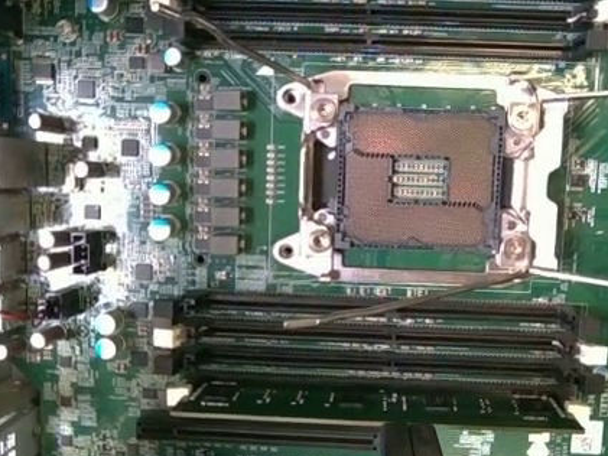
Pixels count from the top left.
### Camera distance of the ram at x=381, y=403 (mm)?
The camera is 197 mm from the ram at x=381, y=403.

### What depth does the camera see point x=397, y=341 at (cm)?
The camera is 21 cm from point x=397, y=341.

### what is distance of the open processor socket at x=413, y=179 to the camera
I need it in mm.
That's 204 mm.

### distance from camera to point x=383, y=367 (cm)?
Somewhere near 21 cm.

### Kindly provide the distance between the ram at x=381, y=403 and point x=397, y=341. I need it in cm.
Estimated: 2 cm.

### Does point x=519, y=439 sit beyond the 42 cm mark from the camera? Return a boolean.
False

